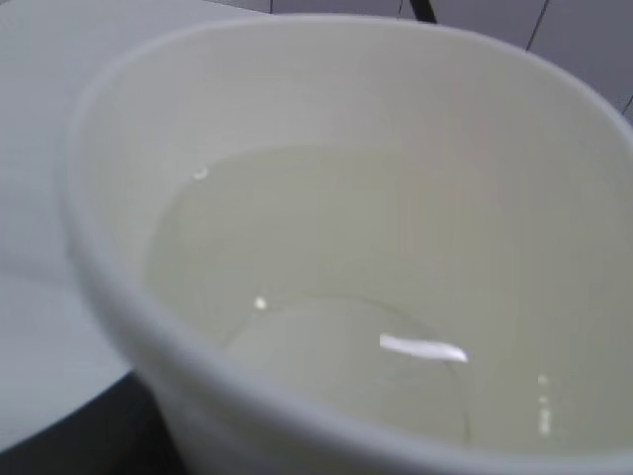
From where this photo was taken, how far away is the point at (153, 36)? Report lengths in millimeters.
566 millimeters, roughly.

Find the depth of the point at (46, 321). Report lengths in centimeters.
It's about 26.5 centimeters away.

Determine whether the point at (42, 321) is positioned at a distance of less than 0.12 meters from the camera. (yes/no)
No.

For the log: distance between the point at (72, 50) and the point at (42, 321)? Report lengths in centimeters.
Looks like 35.9 centimeters.

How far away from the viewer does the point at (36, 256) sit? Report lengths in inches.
11.7 inches or so.

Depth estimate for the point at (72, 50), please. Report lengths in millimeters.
Looks like 515 millimeters.

